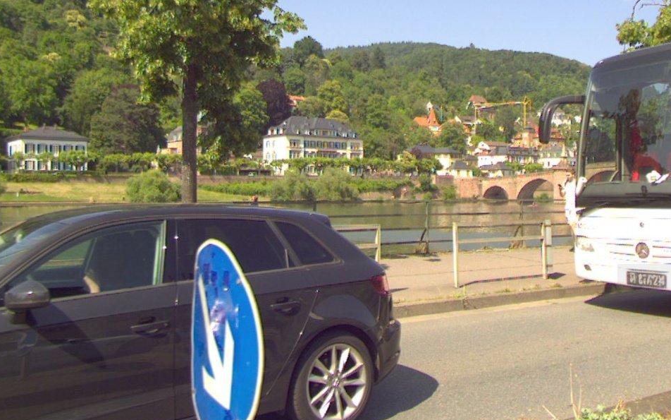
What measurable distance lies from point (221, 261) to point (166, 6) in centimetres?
767

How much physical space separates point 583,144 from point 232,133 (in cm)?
530

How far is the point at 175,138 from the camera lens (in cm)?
1025

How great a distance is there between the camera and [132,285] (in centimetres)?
419

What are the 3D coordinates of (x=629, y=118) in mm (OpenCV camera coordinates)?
(4307, -1295, 10256)

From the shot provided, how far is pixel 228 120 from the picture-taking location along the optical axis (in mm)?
11279

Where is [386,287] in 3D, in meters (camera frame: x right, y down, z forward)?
(0.35, 0.52, 4.89)

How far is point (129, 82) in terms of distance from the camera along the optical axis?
9.64 m

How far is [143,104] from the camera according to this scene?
972 centimetres

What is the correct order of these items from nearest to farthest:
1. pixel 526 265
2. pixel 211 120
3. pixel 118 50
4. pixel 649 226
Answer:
pixel 649 226
pixel 118 50
pixel 211 120
pixel 526 265

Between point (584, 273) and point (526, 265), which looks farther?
point (526, 265)

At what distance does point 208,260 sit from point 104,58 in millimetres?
9508

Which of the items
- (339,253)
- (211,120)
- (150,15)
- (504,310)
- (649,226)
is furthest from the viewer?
(211,120)

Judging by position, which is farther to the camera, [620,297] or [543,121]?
[620,297]

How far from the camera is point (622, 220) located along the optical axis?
881cm

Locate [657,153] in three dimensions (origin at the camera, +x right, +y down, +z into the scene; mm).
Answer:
(4558, -778, 9973)

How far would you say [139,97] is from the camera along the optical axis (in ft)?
32.1

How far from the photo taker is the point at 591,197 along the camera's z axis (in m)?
9.30

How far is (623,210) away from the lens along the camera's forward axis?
880 centimetres

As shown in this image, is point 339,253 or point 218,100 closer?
point 339,253

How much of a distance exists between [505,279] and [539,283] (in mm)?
600

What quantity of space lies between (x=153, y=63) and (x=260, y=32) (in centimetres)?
186

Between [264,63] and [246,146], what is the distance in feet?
4.71
